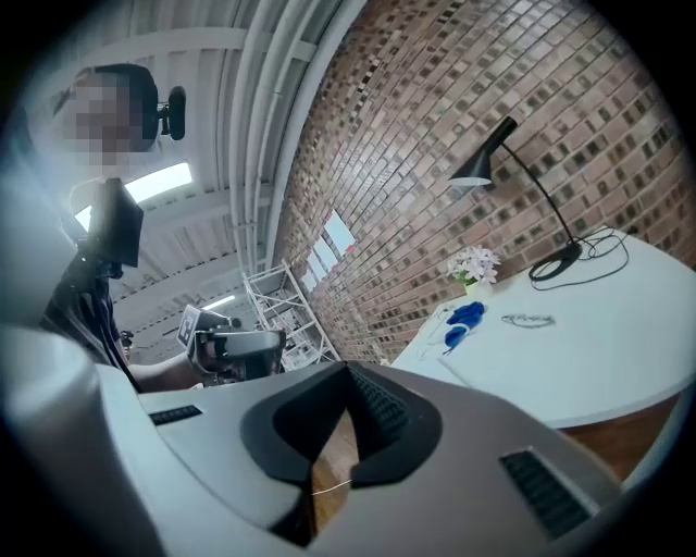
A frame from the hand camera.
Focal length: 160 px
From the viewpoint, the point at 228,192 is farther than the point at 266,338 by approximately 55.1 inches.
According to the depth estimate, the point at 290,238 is 74.0 inches from the camera.
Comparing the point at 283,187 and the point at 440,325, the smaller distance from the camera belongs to the point at 440,325.
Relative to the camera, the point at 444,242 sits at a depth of 26.6 inches.
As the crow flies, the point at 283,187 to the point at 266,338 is 72.6 inches.
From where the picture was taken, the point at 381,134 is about 26.4 inches away.
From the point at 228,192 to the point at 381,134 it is 72.3 inches.
